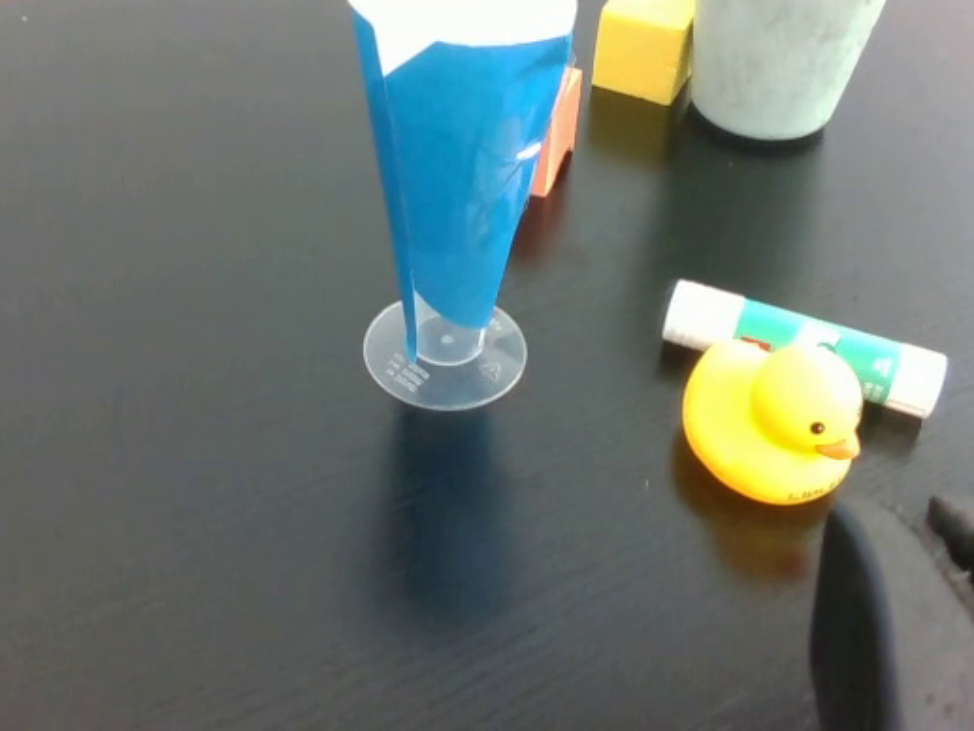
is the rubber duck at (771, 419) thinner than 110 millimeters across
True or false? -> true
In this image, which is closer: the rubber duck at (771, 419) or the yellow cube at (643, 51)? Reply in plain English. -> Of the rubber duck at (771, 419) and the yellow cube at (643, 51), the lower depth value goes to the rubber duck.
